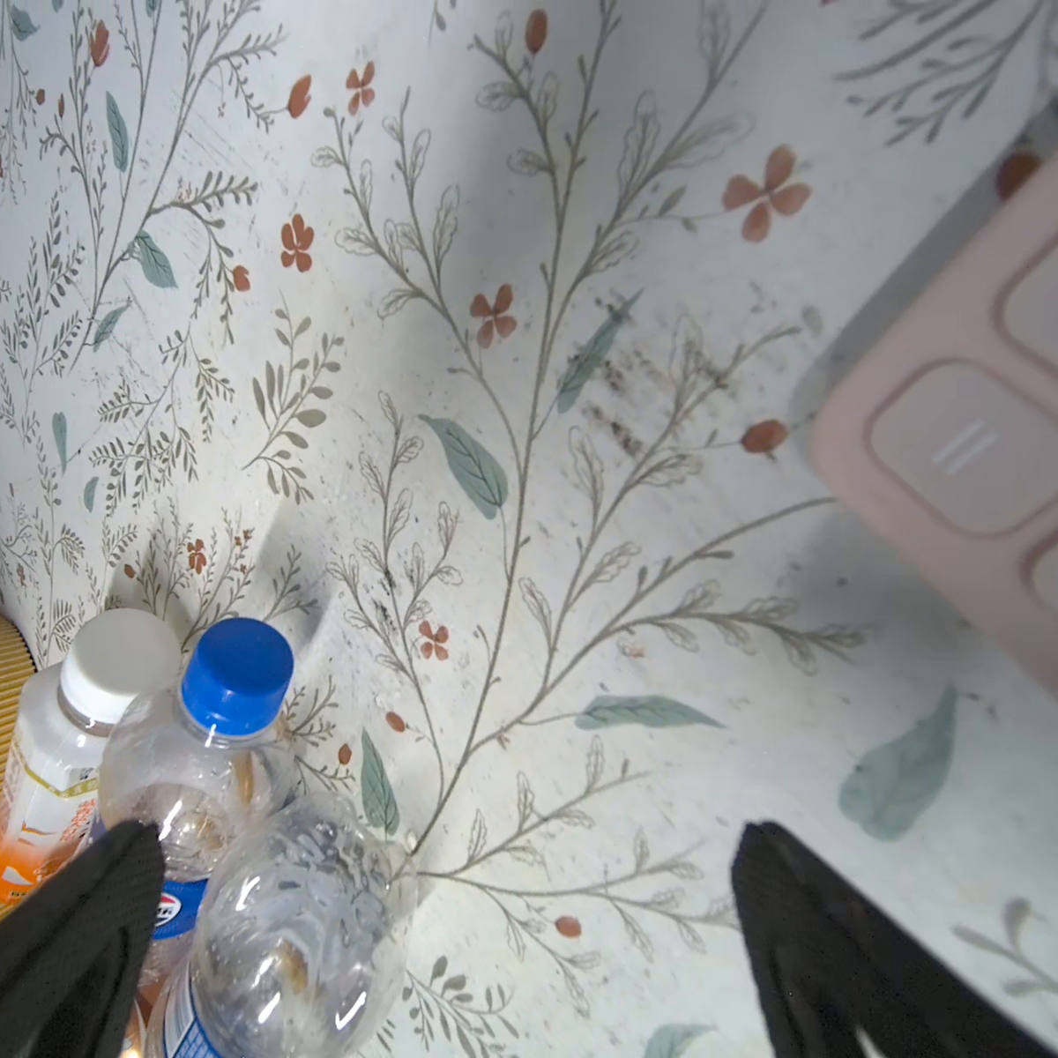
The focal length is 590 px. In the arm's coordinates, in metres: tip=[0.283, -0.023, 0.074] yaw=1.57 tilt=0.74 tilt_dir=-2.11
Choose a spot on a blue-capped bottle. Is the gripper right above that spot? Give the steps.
Blue-capped bottle: pixel (194, 773)
Spot straight below the gripper: (605, 709)
Error right in the image ≈ -0.117 m
Error up in the image ≈ -0.035 m
Image right, in the arm's axes = (cos(yaw), sin(yaw)) = (cos(1.57), sin(1.57)) = (0.001, 1.000)
Image up, in the arm's axes = (-sin(yaw), cos(yaw)) = (-1.000, 0.001)
Move = error right * image right + error up * image up = -0.117 * (0.001, 1.000) + (-0.035) * (-1.000, 0.001) = (0.035, -0.117) m
Target = tip + move = (0.283, -0.023) + (0.035, -0.117) = (0.318, -0.140) m
Length of the move = sqrt(0.035^2 + (-0.117)^2) = 0.122 m
Lined up (within 0.02 m)? 0.122 >= 0.02, so no
